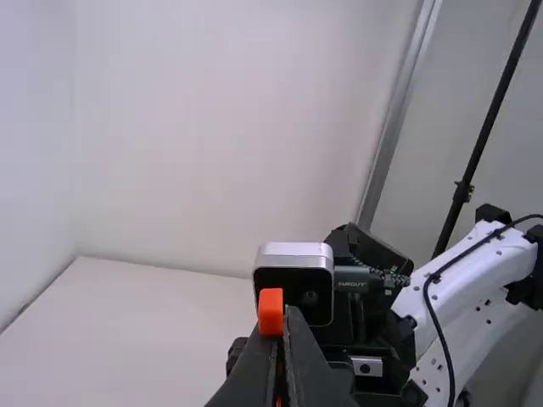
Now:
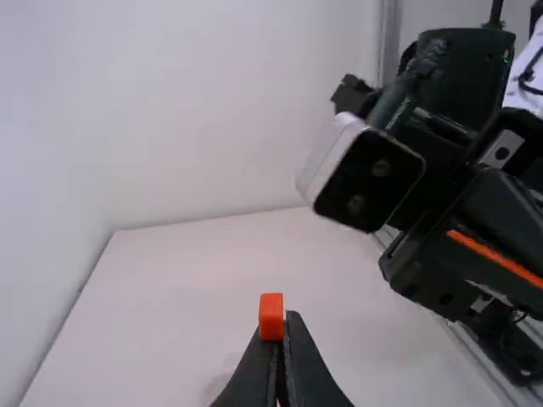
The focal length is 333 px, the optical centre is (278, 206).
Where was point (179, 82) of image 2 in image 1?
[181, 144]
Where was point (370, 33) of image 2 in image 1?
[365, 150]
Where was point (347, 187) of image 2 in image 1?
moved
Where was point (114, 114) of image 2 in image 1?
[112, 155]
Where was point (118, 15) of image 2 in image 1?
[144, 75]
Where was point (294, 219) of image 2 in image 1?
[251, 297]
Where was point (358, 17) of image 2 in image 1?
[357, 134]
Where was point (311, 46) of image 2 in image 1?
[309, 146]
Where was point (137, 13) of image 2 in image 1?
[162, 78]
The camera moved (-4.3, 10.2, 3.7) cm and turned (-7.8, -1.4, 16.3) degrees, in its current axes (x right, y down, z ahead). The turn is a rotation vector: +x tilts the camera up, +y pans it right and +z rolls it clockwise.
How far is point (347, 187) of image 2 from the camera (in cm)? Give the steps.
Same point in image 1: it moved, so can't triangulate
Estimated depth ≈ 13.7 cm
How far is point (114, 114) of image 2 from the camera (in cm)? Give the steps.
Same point in image 1: (112, 155)
Lens distortion: small
Corrected for the turn = (112, 155) rotated by (7.8, 1.4, -16.3) degrees = (105, 158)
Disparity in y = 158 - 114 = 44 px
Pixels from centre = 158 - 206 = -48 px
Depth = (focal length * move down - pixels from centre * move ahead) / disparity = (333 * 10.2 - (-48) * 3.7) / 44 = (3396.6 - (-177.6)) / 44 = 3574.2 / 44 = 81.2 cm
